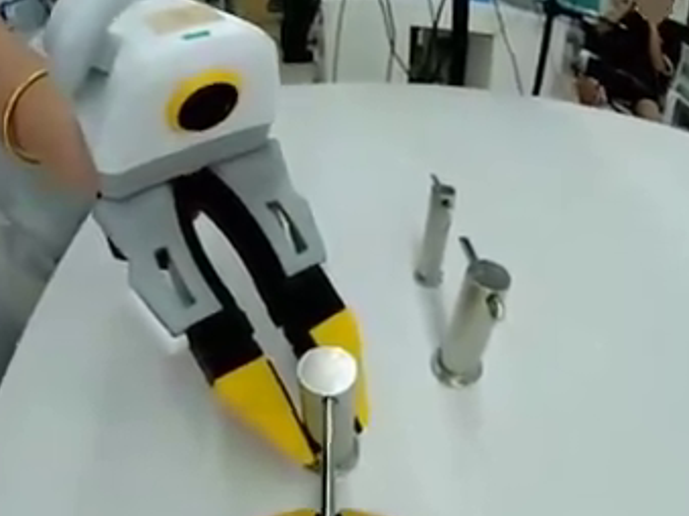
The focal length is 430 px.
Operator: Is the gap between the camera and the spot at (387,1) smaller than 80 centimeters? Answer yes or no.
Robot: No.
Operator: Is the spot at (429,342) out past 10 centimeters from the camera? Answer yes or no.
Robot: Yes.
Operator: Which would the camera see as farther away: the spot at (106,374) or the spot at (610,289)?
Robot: The spot at (610,289) sits farther back.
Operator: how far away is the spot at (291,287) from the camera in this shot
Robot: About 16.9 centimeters from the camera.
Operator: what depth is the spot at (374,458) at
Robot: 17.3 centimeters from the camera.
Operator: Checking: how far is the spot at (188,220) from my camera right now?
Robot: Depth: 16.7 centimeters.
